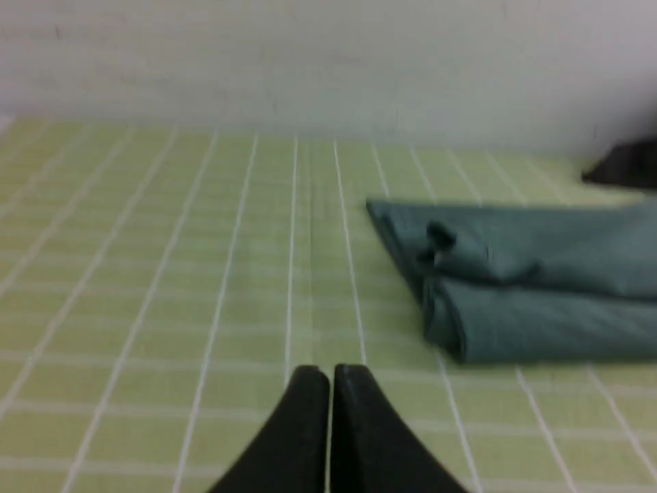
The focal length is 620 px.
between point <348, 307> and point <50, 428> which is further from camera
Point <348, 307>

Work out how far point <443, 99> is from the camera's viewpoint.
Approximately 29.9 inches

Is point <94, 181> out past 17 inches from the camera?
Yes

